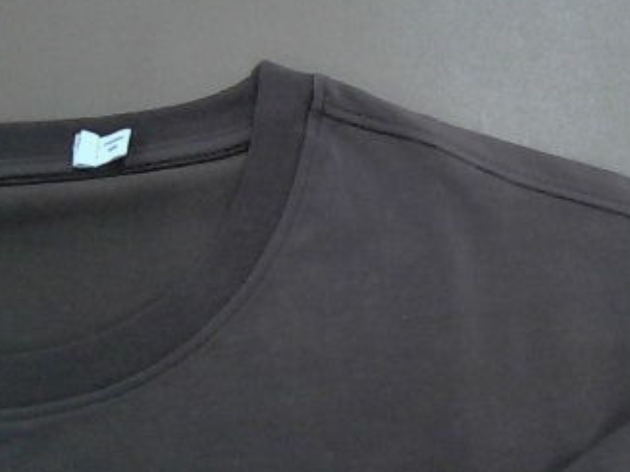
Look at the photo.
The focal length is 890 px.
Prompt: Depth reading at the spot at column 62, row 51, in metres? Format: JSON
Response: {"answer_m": 0.316}

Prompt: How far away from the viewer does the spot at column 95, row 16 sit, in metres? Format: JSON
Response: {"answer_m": 0.321}

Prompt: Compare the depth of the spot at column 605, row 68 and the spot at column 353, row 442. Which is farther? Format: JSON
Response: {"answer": "spot at column 605, row 68"}

